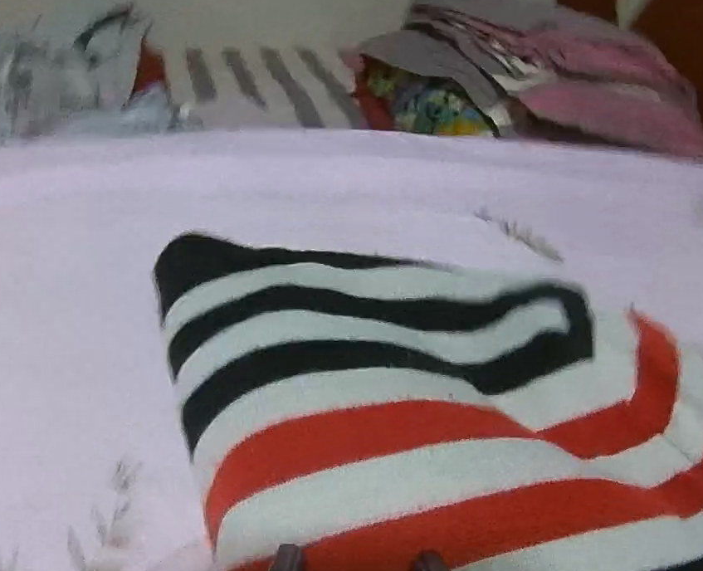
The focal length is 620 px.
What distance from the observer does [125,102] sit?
3.770 ft

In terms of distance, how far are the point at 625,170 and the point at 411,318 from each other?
359mm

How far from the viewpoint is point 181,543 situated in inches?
7.28

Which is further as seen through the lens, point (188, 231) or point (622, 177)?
point (622, 177)

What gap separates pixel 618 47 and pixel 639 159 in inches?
26.09

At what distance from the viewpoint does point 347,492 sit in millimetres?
150

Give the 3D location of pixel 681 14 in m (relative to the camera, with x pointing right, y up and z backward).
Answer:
(0.791, 0.719, -1.282)

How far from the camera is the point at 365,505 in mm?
148

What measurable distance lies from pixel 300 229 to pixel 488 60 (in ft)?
2.771

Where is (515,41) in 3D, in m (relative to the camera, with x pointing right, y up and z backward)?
(0.284, 0.447, -1.024)

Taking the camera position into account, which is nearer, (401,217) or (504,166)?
(401,217)

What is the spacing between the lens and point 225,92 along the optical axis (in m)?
1.338

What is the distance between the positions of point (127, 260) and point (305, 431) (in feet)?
0.571

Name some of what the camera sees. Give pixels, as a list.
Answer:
- small folded garment [442,425]

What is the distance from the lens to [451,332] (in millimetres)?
236

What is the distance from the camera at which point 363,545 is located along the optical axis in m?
0.140

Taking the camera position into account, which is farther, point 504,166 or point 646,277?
point 504,166

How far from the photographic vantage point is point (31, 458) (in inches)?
7.84
